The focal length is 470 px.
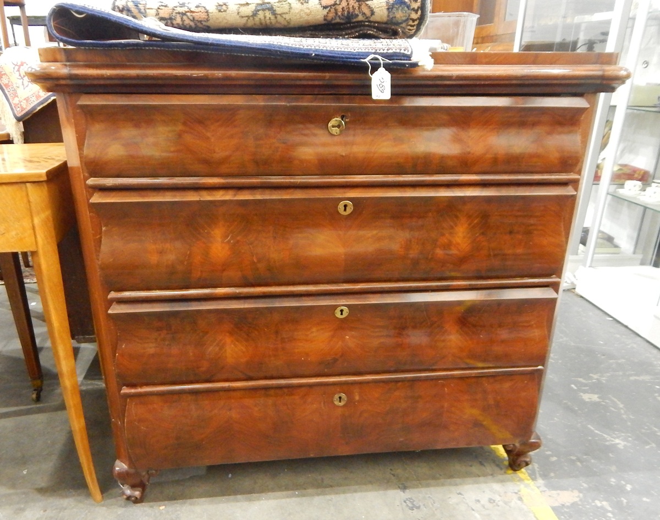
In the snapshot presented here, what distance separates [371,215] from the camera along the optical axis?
0.91 meters

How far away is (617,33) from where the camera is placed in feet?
6.36

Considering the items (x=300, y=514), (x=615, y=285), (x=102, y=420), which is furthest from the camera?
(x=615, y=285)

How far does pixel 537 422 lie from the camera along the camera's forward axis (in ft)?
4.44

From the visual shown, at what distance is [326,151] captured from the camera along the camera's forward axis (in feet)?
2.81

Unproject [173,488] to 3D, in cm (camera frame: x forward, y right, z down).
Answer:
(114, -38, 56)

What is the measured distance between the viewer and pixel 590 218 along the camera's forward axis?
2436 mm

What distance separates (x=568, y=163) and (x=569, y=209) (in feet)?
0.31

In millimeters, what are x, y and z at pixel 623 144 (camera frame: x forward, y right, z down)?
(2207, 1386, -542)

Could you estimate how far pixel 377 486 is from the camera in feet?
3.77

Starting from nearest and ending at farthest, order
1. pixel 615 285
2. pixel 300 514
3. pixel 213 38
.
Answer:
pixel 213 38 → pixel 300 514 → pixel 615 285

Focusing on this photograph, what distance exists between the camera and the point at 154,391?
981 millimetres

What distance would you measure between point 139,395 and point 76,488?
1.23ft

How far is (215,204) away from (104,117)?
23 cm

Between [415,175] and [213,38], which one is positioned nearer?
[213,38]

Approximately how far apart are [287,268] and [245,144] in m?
0.25

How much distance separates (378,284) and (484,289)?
24 centimetres

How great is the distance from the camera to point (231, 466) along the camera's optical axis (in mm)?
1204

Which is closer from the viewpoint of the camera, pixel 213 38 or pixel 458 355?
pixel 213 38

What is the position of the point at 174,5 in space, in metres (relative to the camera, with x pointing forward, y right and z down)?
(0.80, -0.26, -0.43)

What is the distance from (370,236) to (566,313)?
57.7 inches

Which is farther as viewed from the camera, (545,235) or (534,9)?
(534,9)

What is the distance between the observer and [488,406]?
1099 millimetres
